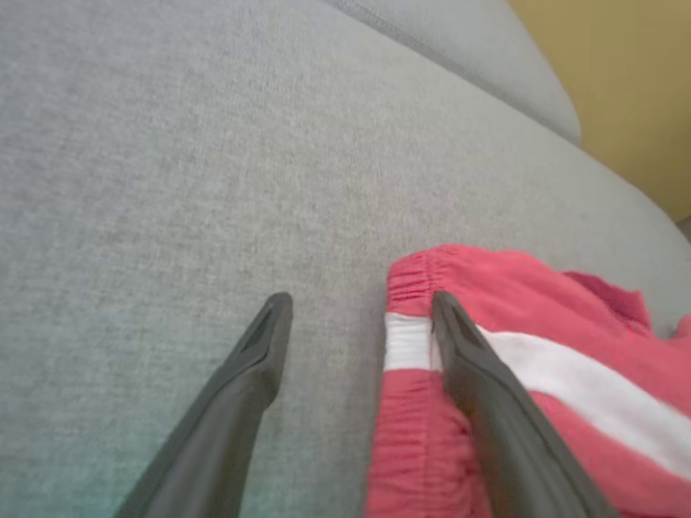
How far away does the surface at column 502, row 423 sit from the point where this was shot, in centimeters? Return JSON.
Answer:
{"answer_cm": 6.7}
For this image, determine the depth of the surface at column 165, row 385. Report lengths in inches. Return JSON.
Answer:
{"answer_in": 3.5}
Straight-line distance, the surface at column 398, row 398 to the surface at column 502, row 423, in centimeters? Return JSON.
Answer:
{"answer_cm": 4.1}
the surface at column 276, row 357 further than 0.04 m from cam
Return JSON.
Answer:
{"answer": true}
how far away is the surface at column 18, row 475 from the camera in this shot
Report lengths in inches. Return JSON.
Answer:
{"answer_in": 2.8}
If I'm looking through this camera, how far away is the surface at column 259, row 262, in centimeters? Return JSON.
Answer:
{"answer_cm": 11.7}
